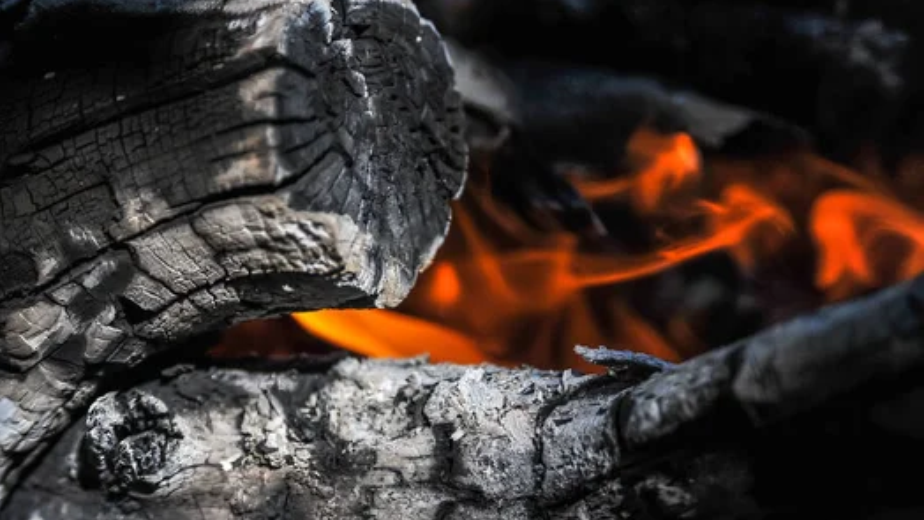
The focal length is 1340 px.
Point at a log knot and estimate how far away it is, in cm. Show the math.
Pixel: (127, 441)
Edges: (101, 485), (154, 395)
Apparent size = √((154 − 101)² + (485 − 395)²) = 104 px
Actual size ≈ 3.0 cm
Distance = focal length × actual size / apparent size = 1340 × 3.0 / 104 = 38.7 cm
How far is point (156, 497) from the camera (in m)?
0.391
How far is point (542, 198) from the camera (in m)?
0.507
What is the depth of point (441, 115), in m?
0.402
